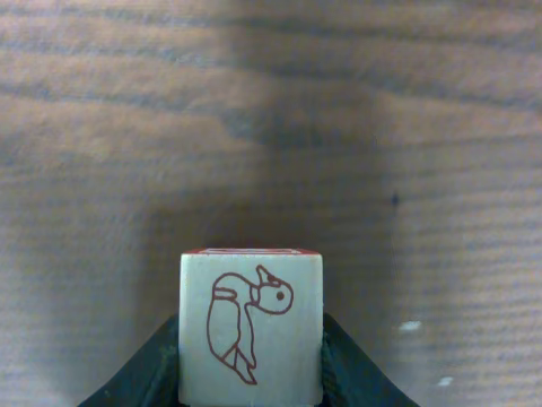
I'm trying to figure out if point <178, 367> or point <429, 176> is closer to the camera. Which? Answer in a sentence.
Point <178, 367> is closer.
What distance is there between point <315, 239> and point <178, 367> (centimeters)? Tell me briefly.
5.2 centimeters
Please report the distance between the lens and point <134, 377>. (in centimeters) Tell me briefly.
Maybe 6.1 centimeters.
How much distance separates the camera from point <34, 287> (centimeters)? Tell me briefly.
Around 10.2 centimeters.
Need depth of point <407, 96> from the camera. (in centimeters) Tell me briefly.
Approximately 11.2 centimeters.
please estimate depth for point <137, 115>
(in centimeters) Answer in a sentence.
It's 10.8 centimeters away.
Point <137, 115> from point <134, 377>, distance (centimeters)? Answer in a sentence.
My estimate is 7.5 centimeters.
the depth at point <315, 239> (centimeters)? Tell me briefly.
Looks like 10.8 centimeters.
